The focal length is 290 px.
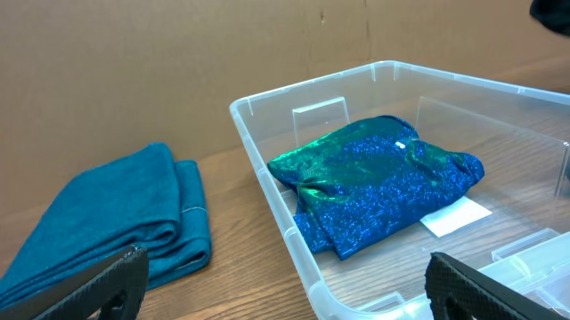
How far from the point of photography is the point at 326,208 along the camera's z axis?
1.046 ft

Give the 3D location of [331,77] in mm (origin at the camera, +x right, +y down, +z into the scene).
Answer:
(71, -132, 459)

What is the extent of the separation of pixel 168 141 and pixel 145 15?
228 millimetres

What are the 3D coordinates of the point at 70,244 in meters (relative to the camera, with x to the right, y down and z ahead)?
(-0.253, 0.097, 0.335)

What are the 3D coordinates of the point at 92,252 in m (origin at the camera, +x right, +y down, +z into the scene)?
(-0.216, 0.101, 0.318)

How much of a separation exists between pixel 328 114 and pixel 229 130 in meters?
0.224

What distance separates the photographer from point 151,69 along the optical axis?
0.517 meters

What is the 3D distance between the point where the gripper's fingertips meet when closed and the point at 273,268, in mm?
236

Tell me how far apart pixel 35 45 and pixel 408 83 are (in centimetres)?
58.7

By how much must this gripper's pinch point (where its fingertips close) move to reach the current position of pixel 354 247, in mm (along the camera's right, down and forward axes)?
(70, 54, 195)

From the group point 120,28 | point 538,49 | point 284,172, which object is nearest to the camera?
point 284,172

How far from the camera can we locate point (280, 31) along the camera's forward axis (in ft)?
1.812

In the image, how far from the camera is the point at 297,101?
0.461 m

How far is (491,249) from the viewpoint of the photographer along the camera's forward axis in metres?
0.281

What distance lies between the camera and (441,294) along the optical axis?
0.085 meters

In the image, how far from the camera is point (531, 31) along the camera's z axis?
71.8 cm

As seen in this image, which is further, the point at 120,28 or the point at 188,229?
the point at 120,28

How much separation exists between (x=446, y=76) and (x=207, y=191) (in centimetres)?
38.9

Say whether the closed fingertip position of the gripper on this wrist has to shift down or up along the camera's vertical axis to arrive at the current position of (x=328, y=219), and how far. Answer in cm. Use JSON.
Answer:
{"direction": "down", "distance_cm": 2.9}

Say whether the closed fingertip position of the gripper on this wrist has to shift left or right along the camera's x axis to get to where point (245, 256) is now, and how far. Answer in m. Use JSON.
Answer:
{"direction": "left", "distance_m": 0.048}

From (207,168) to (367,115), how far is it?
0.310 meters

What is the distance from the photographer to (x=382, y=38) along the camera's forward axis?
2.020ft

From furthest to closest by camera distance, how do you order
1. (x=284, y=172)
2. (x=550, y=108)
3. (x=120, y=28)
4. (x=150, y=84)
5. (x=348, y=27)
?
(x=348, y=27) → (x=150, y=84) → (x=120, y=28) → (x=284, y=172) → (x=550, y=108)

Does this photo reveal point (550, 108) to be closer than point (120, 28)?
Yes

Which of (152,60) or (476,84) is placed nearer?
(476,84)

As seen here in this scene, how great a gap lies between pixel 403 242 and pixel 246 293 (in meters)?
0.174

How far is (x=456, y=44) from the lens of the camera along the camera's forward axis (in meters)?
0.672
